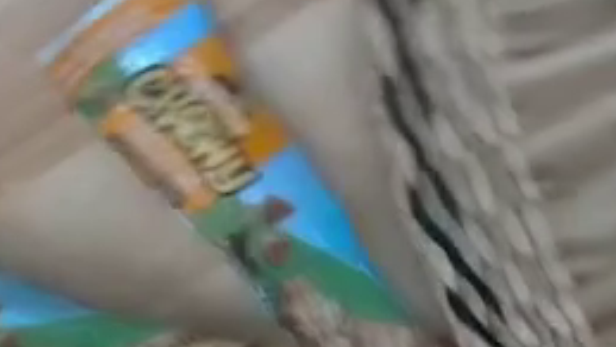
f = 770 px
depth at the spot at pixel (291,89): 7.4 inches
depth at the spot at pixel (607,112): 7.0 inches
depth at the spot at pixel (517,136): 7.1 inches
depth at the spot at pixel (583,77): 7.0 inches
depth at the spot at pixel (155,60): 6.9 inches
depth at the spot at pixel (550,91): 7.0 inches
the spot at pixel (217,319) distance to camera: 8.0 inches
measured distance the spot at pixel (517,136) to the spot at pixel (155,60): 3.3 inches
